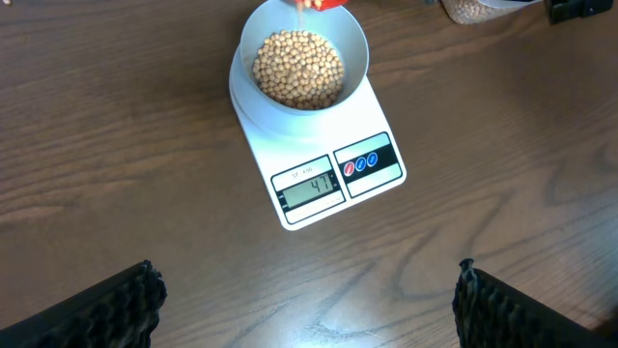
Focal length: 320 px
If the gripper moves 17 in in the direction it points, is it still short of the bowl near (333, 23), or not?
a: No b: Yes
a
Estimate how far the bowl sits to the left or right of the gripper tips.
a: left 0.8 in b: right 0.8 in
b
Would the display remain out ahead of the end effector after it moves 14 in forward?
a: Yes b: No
b
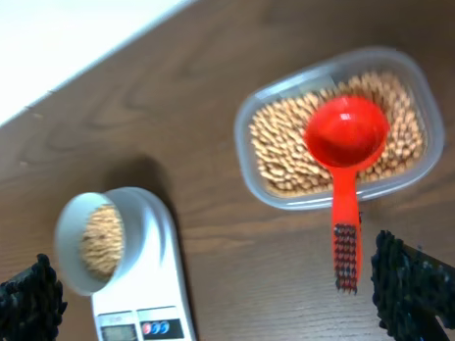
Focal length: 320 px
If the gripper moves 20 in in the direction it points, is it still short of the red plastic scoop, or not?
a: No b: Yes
a
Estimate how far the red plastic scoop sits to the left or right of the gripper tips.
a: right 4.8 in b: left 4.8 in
a
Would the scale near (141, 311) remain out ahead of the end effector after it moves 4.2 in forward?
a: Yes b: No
a
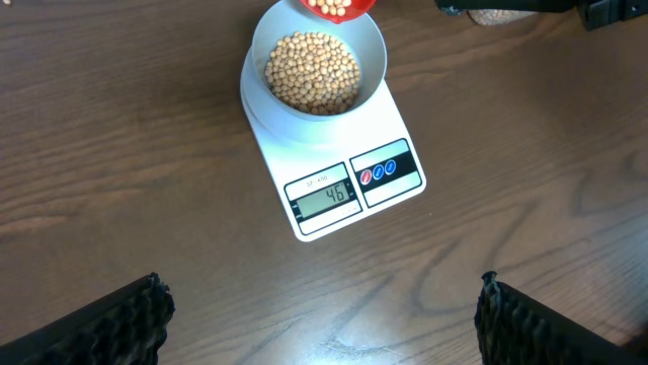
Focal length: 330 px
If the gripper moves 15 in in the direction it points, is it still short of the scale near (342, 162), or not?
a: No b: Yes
a
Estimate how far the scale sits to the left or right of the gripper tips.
Right 0.6 in.
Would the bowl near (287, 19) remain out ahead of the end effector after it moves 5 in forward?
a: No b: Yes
b
